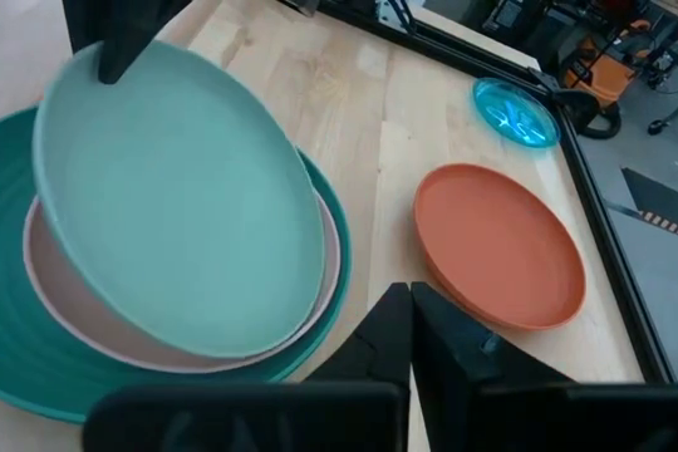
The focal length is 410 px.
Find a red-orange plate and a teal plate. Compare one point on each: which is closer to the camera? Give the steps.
Red-orange plate: pixel (504, 258), depth ≈ 41.7 cm
Teal plate: pixel (173, 186), depth ≈ 24.1 cm
Comparison: 24.1 < 41.7
Closer to the camera: teal plate
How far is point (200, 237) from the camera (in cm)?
24.5
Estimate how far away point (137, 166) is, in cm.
22.2
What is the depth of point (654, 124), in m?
3.192
